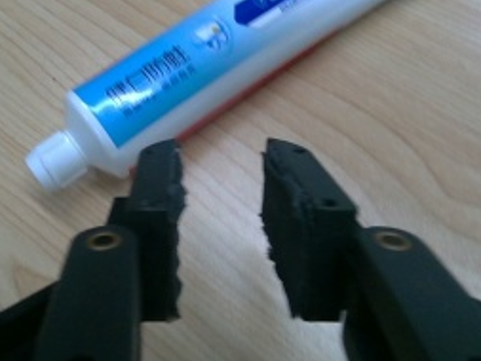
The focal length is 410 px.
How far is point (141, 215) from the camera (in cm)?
7.4
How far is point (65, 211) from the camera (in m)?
0.163
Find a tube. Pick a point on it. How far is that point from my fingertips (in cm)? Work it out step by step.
Where the fingertips would meet: at (218, 173), depth ≈ 11.2 cm
Tube: at (156, 95), depth ≈ 14.4 cm
Ahead = object depth - fingertip depth = 14.4 - 11.2 = 3.2 cm
Right of the fingertips ≈ -1.9 cm
Down from the fingertips ≈ -2.5 cm
Straight-line distance = √(ahead² + right² + down²) = √(3.2² + (-1.9)² + (-2.5)²) = 4.5 cm
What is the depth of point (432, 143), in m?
0.156
